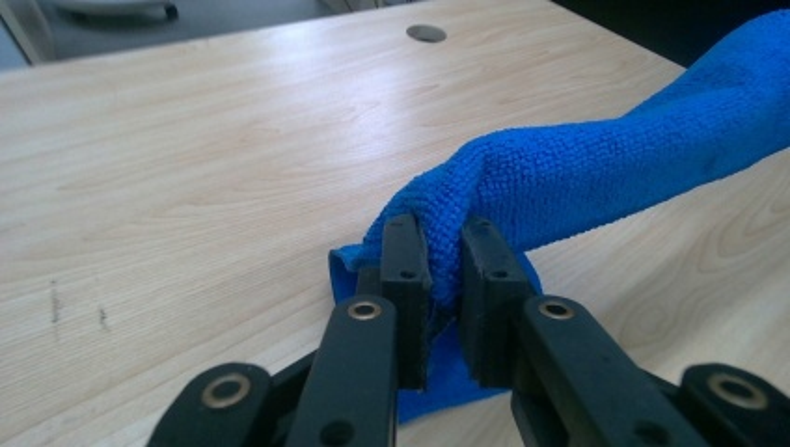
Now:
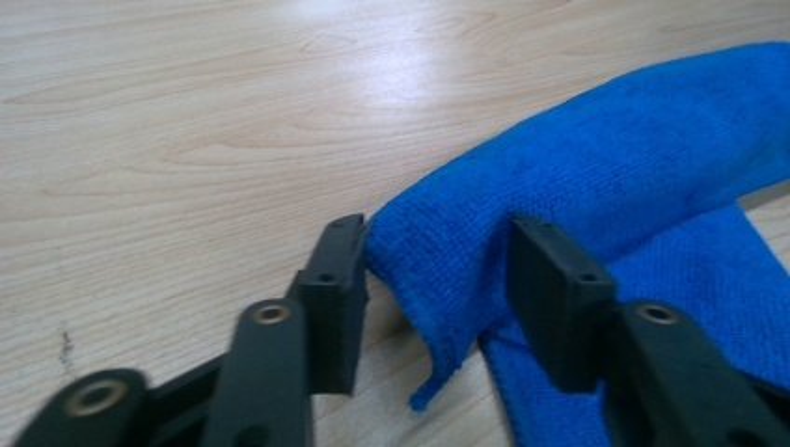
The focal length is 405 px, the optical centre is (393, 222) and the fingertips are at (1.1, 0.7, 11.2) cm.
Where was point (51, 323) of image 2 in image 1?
[94, 305]
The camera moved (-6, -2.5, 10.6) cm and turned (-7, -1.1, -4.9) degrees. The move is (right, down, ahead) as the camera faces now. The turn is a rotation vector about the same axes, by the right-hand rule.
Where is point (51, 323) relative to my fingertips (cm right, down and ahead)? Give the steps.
Same point in image 1: (94, 305)
Lens distortion: small
With the camera's turn undone = (94, 305) rotated by (7, 1.1, 4.9) degrees = (106, 229)
Disparity in y = 229 - 323 = -94 px
Pixels from centre = 229 - 222 = 7 px
Depth = (focal length * move down - pixels from centre * move ahead) / disparity = (405 * (-2.5) - 7 * 10.6) / (-94) = (-1012.5 - 74.2) / (-94) = -1086.7 / (-94) = 11.6 cm
Right of the camera = (x - centre x) * depth / focal length = (51 - 393) * 11.6 / 405 = -9.8 cm
Down from the camera = (y - centre y) * depth / focal length = (323 - 222) * 11.6 / 405 = 2.9 cm
From the fingertips = (right, down, depth) - fingertips = (-9.8, 2.9, 11.6) - (1.1, 0.7, 11.2) = (-10.9, 2.2, 0.4) cm
Is that point where the fingertips would close? no
